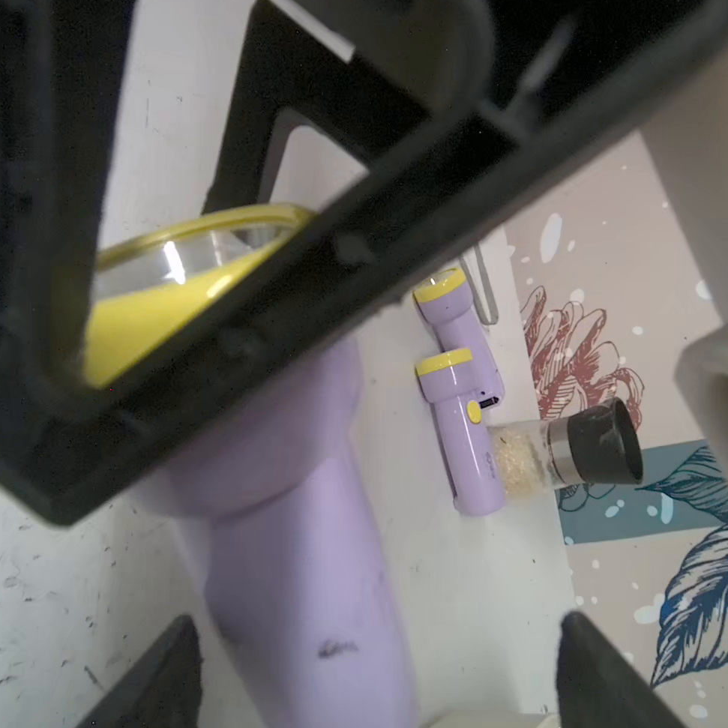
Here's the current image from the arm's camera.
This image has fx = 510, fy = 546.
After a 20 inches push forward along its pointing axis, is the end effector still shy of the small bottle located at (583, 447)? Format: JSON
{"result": false}
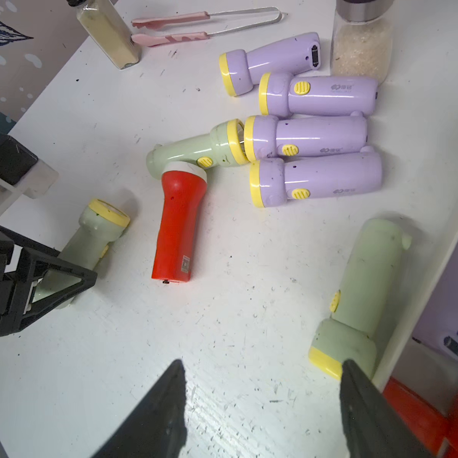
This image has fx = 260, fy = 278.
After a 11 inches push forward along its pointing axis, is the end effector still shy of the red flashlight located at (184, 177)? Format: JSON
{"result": false}
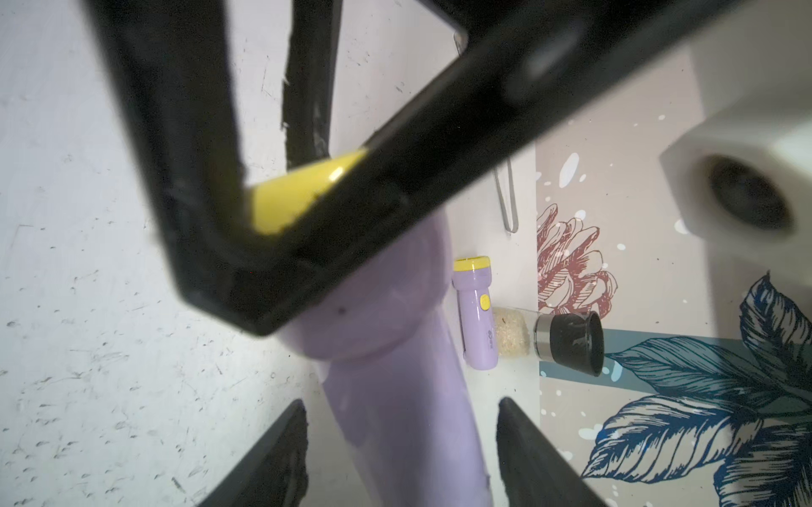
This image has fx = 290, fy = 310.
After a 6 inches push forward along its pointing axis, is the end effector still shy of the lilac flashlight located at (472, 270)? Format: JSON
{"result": true}
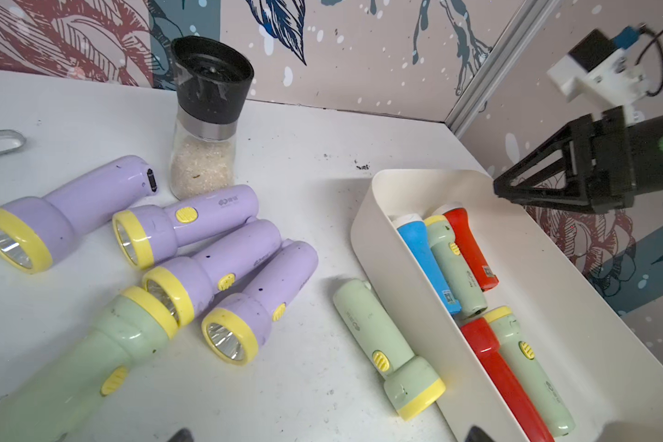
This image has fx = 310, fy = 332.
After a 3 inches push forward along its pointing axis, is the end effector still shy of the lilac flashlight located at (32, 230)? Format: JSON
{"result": true}
